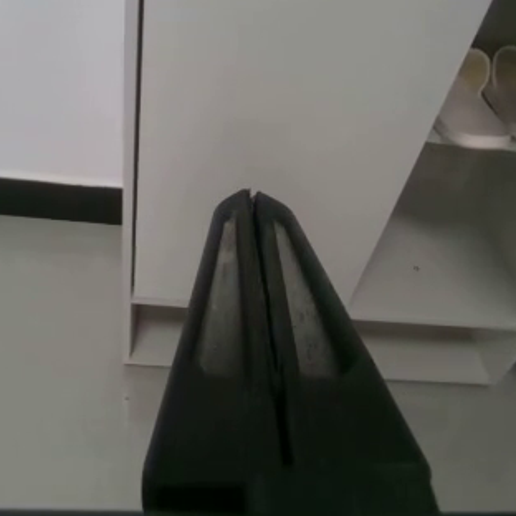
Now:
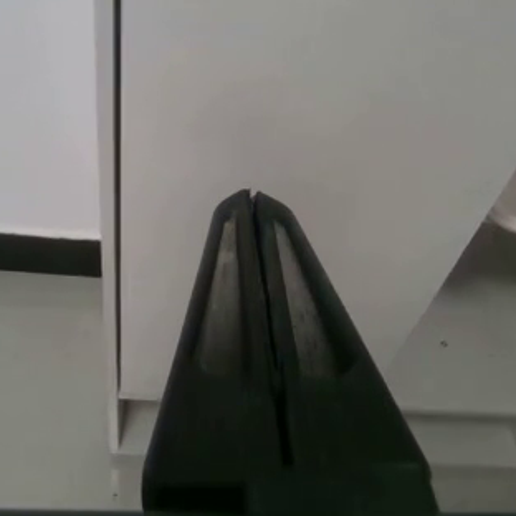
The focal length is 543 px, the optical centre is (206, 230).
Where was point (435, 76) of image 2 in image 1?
out of view
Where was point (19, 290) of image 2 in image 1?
[40, 232]
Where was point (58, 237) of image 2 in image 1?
[76, 183]
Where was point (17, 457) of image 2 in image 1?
[42, 367]
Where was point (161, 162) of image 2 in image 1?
[177, 66]
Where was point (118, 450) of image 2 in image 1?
[130, 360]
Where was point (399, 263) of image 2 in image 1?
[367, 163]
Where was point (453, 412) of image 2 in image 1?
[423, 322]
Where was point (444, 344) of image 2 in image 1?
[416, 269]
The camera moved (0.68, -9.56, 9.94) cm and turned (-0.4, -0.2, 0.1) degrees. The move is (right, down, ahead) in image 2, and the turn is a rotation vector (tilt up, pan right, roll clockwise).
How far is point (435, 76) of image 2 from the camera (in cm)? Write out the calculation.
In image 1: out of view, so can't triangulate
Depth by eye ≈ 31.3 cm
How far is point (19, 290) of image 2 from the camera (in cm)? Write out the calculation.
In image 1: (40, 232)
Lens distortion: small
Without the rotation = (40, 232) rotated by (0.4, 0.2, -0.1) degrees = (42, 228)
Disparity in y = 228 - 290 = -62 px
Pixels from centre = 228 - 230 = -2 px
Depth = (focal length · move down - pixels from centre · move ahead) / disparity = (543 · (-9.56) - (-2) · 9.94) / (-62) = (-5191.08 - (-19.88)) / (-62) = -5171.2 / (-62) = 83.4 cm
